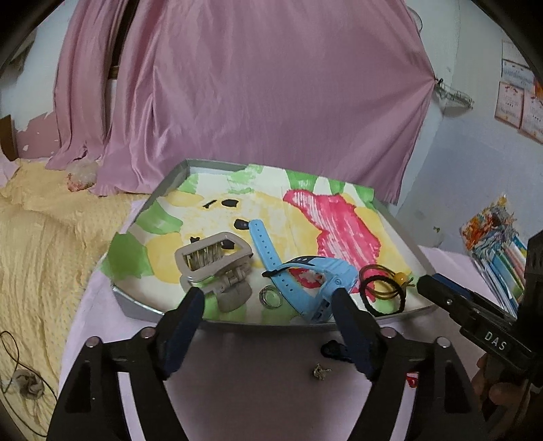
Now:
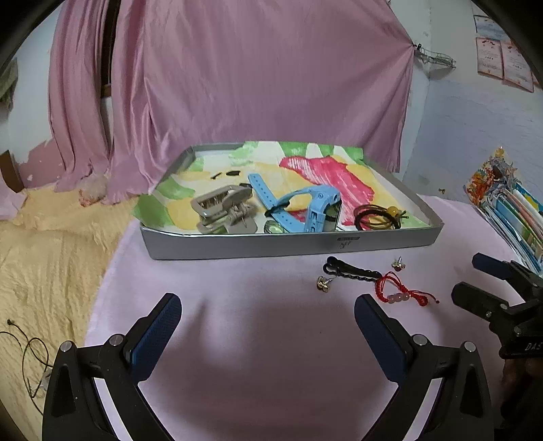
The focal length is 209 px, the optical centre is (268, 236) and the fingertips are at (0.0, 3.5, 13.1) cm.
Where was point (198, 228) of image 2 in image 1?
[182, 284]
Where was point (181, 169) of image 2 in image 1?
[171, 188]
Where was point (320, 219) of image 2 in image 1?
[329, 309]
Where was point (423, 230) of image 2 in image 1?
[426, 308]
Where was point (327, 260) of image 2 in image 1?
[328, 343]
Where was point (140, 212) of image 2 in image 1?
[110, 265]
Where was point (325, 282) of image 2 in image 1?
[323, 372]
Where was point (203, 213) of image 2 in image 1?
[188, 278]
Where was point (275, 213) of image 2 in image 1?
[274, 276]
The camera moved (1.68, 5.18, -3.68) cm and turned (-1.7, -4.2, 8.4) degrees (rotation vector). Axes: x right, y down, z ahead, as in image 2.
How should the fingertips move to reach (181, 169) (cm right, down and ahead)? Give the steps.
Same point in image 1: (171, 188)
Lens distortion: too large to triangulate
Depth by eye ~ 29.1 cm
Right of the camera ~ -13.4 cm
Down from the camera ~ -10.4 cm
From the fingertips = (right, down, depth) - fingertips = (-13.4, -10.4, 29.1) - (0.0, 3.5, 13.1) = (-13.4, -13.9, 16.0) cm
Between the fingers? no
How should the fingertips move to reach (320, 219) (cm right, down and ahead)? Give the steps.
Same point in image 1: (329, 309)
Lens distortion: small
Without the rotation = (329, 309) rotated by (1.7, 4.2, -8.4) degrees = (355, 293)
Parallax in y = 293 - 219 = 74 px
Pixels from centre = 293 - 236 = 57 px
Depth = (focal length * move down - pixels from centre * move ahead) / parallax = (209 * 5.18 - 57 * (-3.68)) / 74 = (1082.62 - (-209.76)) / 74 = 1292.38 / 74 = 17.5 cm
Right of the camera = (x - centre x) * depth / focal length = (320 - 268) * 17.5 / 209 = 4.4 cm
Down from the camera = (y - centre y) * depth / focal length = (219 - 236) * 17.5 / 209 = -1.4 cm
From the fingertips = (right, down, depth) - fingertips = (4.4, -1.4, 17.5) - (0.0, 3.5, 13.1) = (4.4, -4.9, 4.4) cm
Between the fingers? no
